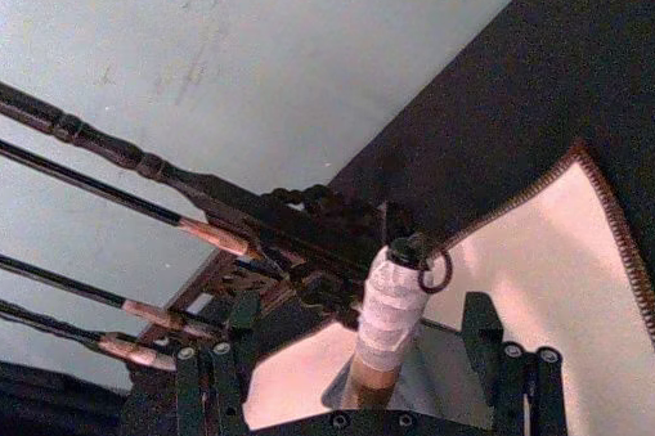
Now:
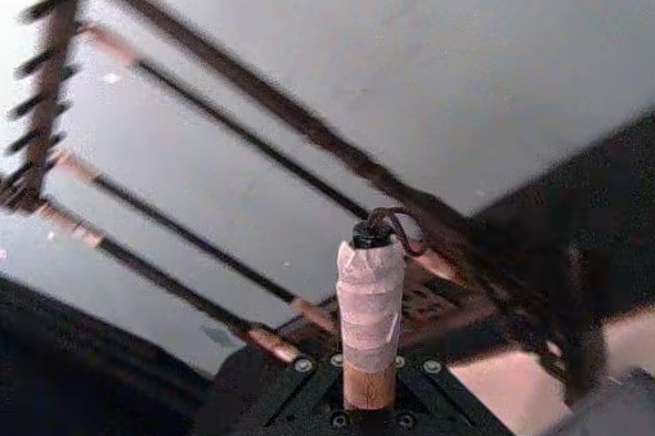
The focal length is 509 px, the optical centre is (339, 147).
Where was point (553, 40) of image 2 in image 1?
[348, 4]
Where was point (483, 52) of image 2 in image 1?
[287, 24]
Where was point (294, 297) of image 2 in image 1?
[124, 301]
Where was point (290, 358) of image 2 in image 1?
[147, 361]
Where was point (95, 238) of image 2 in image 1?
out of view
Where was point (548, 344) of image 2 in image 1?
[351, 301]
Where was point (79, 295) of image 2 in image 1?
out of view
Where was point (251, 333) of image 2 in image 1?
[100, 344]
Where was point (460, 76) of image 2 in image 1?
[272, 51]
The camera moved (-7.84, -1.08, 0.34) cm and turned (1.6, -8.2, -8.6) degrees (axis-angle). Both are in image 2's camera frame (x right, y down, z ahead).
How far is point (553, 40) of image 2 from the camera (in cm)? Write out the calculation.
Match in image 1: (348, 4)
Lens distortion: small
Without the rotation = (348, 4) rotated by (-1.6, 8.2, 8.6) degrees = (442, 26)
Parallax in x = 442 - 553 = -111 px
Pixels from centre = 442 - 339 = 103 px
Depth = (focal length * move right - pixels from centre * move ahead) / parallax = (509 * (-7.84) - 103 * 0.34) / (-111) = (-3990.56 - 35.02) / (-111) = -4025.58 / (-111) = 36.3 cm
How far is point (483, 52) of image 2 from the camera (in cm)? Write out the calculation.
Match in image 1: (287, 24)
Lens distortion: small
Without the rotation = (287, 24) rotated by (-1.6, 8.2, 8.6) degrees = (378, 38)
Parallax in x = 378 - 483 = -105 px
Pixels from centre = 378 - 339 = 39 px
Depth = (focal length * move right - pixels from centre * move ahead) / parallax = (509 * (-7.84) - 39 * 0.34) / (-105) = (-3990.56 - 13.26) / (-105) = -4003.82 / (-105) = 38.1 cm
